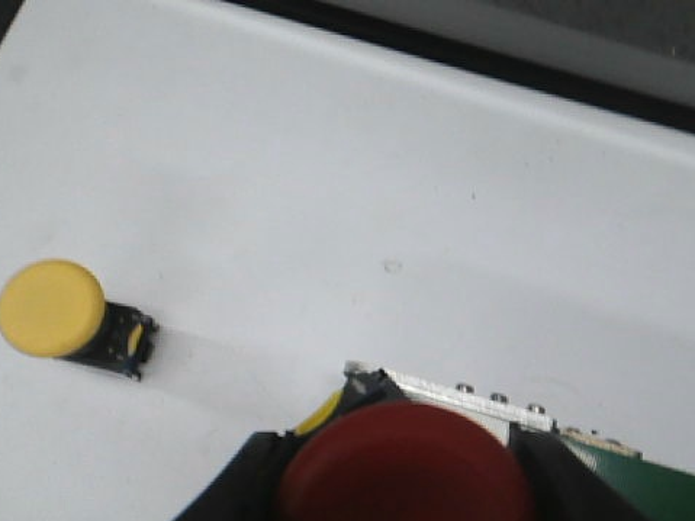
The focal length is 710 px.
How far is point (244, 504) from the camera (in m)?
0.096
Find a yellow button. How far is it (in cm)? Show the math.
Position in the image: (52, 304)
Opposite edges: (51, 260), (51, 356)
Span in the image = 356 − 260 = 96 px
Real span ≈ 3.6 cm
Depth = focal length × real span / span in the image = 710 × 3.6 / 96 = 26.6 cm
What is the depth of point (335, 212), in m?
0.353
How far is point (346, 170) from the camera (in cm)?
36.0
